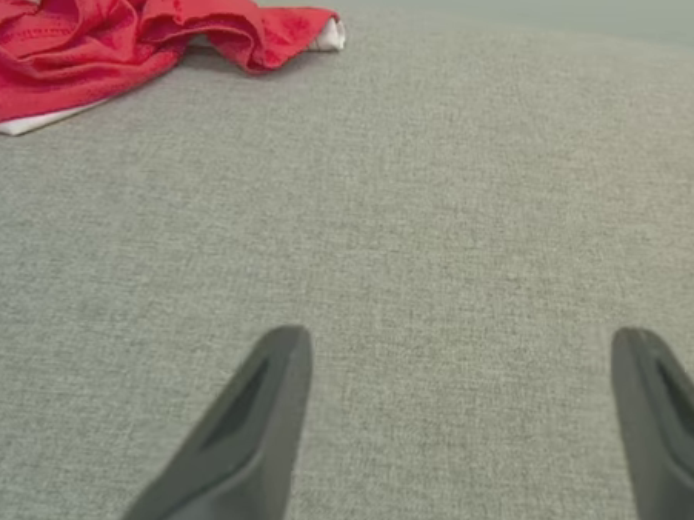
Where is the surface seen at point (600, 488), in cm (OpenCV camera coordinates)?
(6.5, 5.9, 18.6)

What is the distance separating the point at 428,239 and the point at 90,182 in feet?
0.389

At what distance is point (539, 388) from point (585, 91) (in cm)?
20.1

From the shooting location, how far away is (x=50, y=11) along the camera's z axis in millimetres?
340

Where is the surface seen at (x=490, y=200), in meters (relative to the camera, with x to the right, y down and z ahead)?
(0.053, -0.022, 0.278)

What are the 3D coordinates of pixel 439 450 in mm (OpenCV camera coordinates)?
(24, 50, 194)

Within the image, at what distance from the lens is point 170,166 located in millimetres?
284

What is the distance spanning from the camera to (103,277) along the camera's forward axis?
0.781 feet

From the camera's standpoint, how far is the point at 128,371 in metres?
0.210

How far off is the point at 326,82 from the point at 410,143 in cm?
6.0

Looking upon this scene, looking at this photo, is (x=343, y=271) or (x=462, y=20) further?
(x=462, y=20)

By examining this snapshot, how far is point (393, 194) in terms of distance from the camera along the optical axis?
0.276 metres

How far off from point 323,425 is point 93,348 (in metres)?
0.068

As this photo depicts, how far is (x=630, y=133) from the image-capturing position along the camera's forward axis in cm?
32.8

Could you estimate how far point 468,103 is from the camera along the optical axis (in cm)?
33.9

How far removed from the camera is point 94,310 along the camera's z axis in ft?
0.746

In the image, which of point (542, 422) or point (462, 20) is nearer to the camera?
point (542, 422)

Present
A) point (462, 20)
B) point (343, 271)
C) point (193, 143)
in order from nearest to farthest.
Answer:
1. point (343, 271)
2. point (193, 143)
3. point (462, 20)

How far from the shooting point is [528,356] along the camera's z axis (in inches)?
8.59

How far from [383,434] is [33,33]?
0.232 meters

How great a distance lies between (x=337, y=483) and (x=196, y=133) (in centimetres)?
16.7

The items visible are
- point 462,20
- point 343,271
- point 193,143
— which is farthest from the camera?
point 462,20

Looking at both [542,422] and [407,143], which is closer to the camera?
[542,422]
